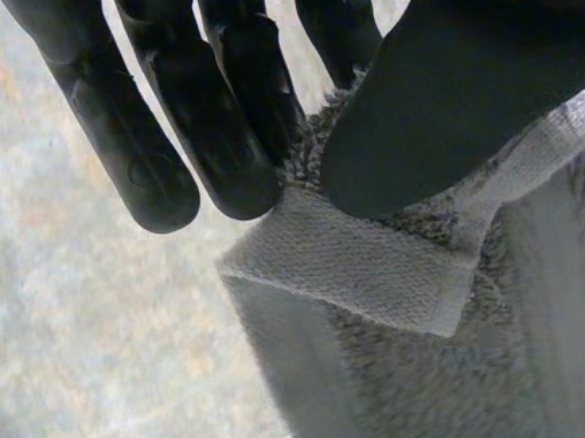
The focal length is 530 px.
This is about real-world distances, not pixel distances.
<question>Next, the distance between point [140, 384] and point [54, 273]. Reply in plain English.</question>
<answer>I'd say 0.180 m.</answer>
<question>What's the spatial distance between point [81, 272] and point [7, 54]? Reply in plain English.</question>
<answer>Looks like 0.286 m.</answer>
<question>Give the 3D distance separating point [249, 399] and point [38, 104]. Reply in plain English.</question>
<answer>The distance is about 0.467 m.</answer>
